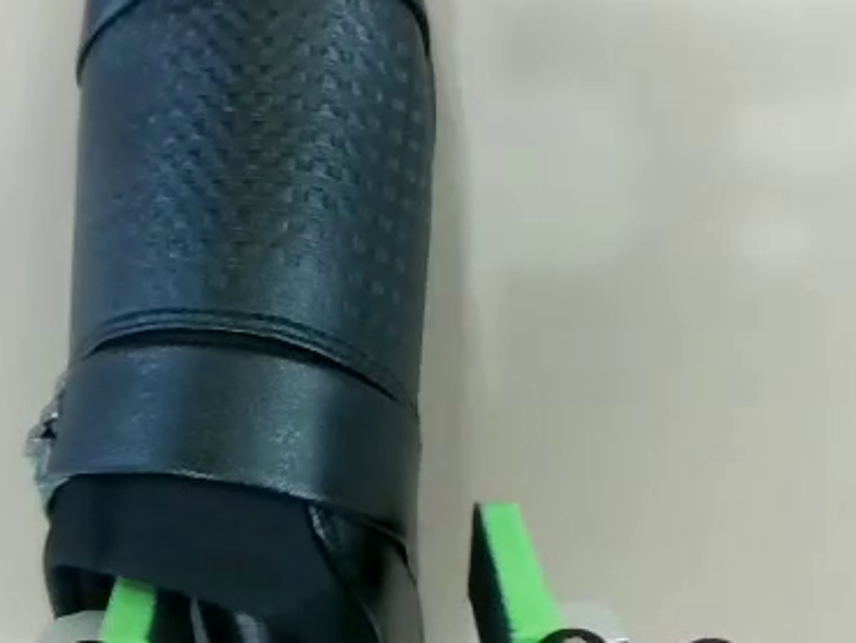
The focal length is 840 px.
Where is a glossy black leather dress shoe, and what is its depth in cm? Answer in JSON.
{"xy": [233, 458], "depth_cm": 12.7}
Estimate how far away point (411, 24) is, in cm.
16.7
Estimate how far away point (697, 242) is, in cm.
19.1
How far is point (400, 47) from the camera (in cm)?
16.2
